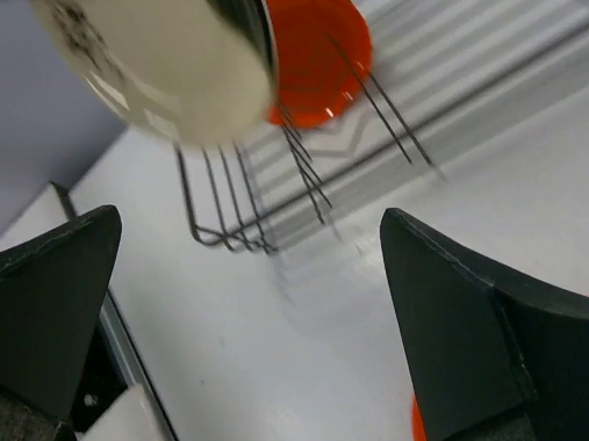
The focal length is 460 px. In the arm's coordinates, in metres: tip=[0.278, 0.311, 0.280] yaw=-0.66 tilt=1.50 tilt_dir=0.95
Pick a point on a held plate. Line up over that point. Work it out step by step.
Held plate: pixel (156, 12)
Going straight down, the gripper lands at: (444, 364)
Error right in the picture ~ -0.038 m
Error up in the picture ~ 0.107 m
Picture right, in the arm's axes = (cos(yaw), sin(yaw)) = (cos(-0.66), sin(-0.66)) = (0.790, -0.613)
Picture up, in the arm's axes = (-sin(yaw), cos(yaw)) = (0.613, 0.790)
Move = error right * picture right + error up * picture up = -0.038 * (0.790, -0.613) + 0.107 * (0.613, 0.790) = (0.036, 0.108) m
Goal = tip + move = (0.278, 0.311) + (0.036, 0.108) = (0.314, 0.419) m
Length of the move = sqrt(0.036**2 + 0.108**2) = 0.114 m
Lined up before the move (within 0.02 m)? 0.114 >= 0.02, so no
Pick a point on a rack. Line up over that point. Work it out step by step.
Rack: pixel (465, 12)
Going straight down, the gripper lands at: (444, 364)
Error right in the picture ~ 0.099 m
Error up in the picture ~ 0.330 m
Picture right, in the arm's axes = (cos(yaw), sin(yaw)) = (cos(-0.66), sin(-0.66)) = (0.790, -0.613)
Picture up, in the arm's axes = (-sin(yaw), cos(yaw)) = (0.613, 0.790)
Move = error right * picture right + error up * picture up = 0.099 * (0.790, -0.613) + 0.330 * (0.613, 0.790) = (0.280, 0.200) m
Goal = tip + move = (0.278, 0.311) + (0.280, 0.200) = (0.558, 0.511) m
Length of the move = sqrt(0.280**2 + 0.200**2) = 0.344 m
Lined up before the move (within 0.02 m)? 0.344 >= 0.02, so no
